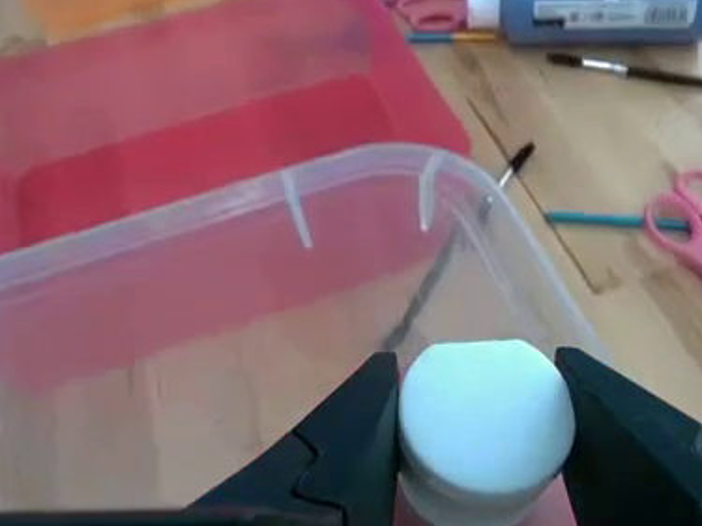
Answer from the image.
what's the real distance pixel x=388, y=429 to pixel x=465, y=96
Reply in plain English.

The distance of pixel x=388, y=429 from pixel x=465, y=96 is about 35.0 cm.

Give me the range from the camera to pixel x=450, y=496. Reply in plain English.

In camera coordinates, pixel x=450, y=496 has a depth of 8.6 cm.

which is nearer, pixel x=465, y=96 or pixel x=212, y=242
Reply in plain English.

Checking pixel x=465, y=96 against pixel x=212, y=242, the one with less depth is pixel x=212, y=242.

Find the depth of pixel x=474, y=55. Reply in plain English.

The depth of pixel x=474, y=55 is 42.2 cm.

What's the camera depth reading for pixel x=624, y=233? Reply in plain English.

Pixel x=624, y=233 has a depth from the camera of 31.6 cm.

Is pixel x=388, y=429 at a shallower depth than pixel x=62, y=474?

Yes

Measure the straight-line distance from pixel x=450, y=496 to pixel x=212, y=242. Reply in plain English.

The direct distance between pixel x=450, y=496 and pixel x=212, y=242 works out to 10.3 cm.

